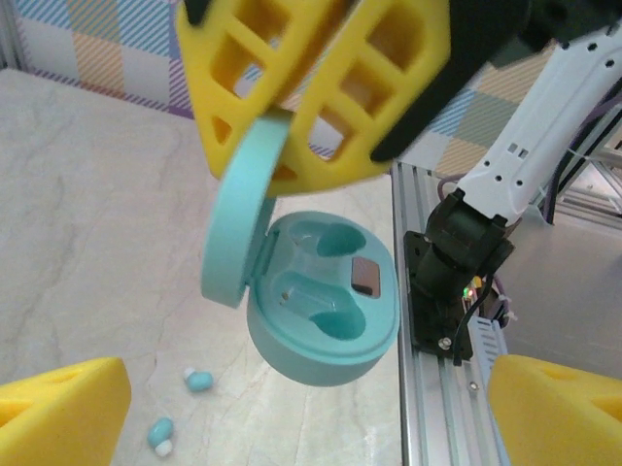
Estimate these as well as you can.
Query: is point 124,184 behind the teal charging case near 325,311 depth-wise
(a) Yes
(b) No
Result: a
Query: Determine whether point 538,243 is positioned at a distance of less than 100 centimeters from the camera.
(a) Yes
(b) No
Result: a
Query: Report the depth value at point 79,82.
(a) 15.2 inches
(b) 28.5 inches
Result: b
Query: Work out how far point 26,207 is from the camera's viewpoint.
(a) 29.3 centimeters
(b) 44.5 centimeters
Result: b
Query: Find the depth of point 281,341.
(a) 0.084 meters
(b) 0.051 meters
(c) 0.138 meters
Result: a
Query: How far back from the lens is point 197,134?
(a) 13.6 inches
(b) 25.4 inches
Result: b
